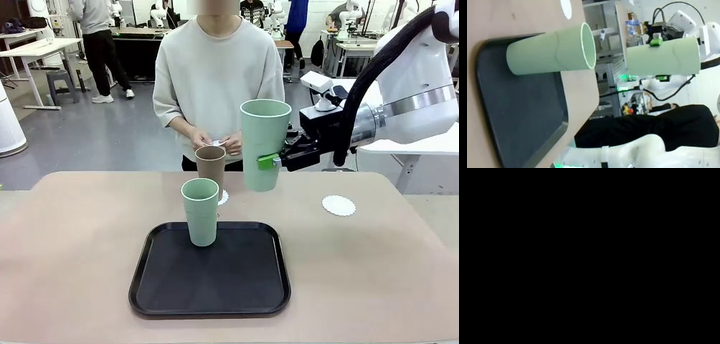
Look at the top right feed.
| estimated width of the cups at (552, 51) | 7.1 centimetres |
| the cups at (552, 51) depth from viewpoint | 48.1 centimetres |
